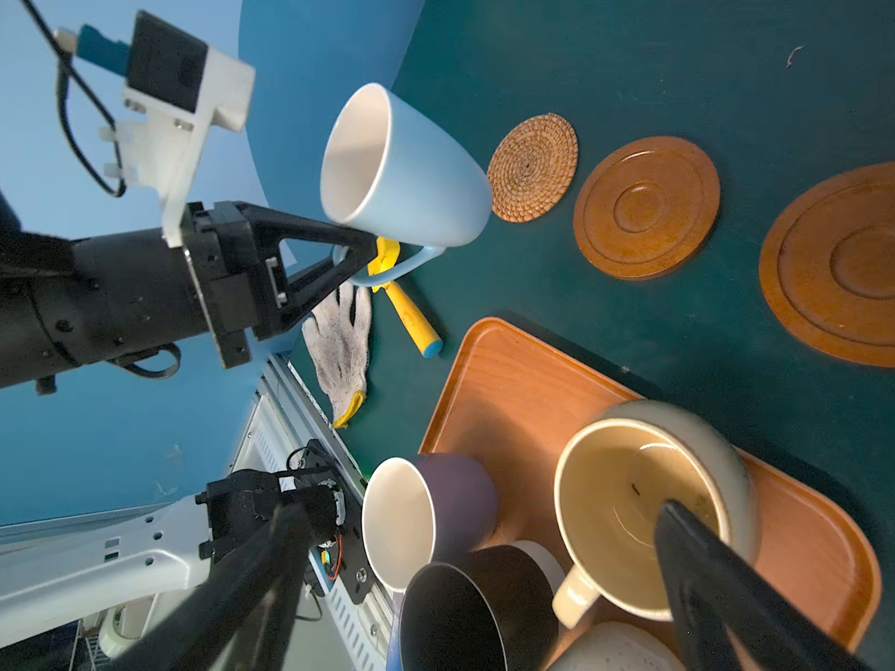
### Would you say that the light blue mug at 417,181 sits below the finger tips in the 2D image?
no

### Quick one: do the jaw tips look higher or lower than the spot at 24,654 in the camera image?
higher

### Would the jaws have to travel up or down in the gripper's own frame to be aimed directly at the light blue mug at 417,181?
up

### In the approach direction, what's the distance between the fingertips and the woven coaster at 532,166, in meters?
0.339 meters

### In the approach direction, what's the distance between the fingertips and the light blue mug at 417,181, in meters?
0.168 meters

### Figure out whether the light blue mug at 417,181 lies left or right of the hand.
left

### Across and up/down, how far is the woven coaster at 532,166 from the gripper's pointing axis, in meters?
right 0.064 meters and up 0.036 meters

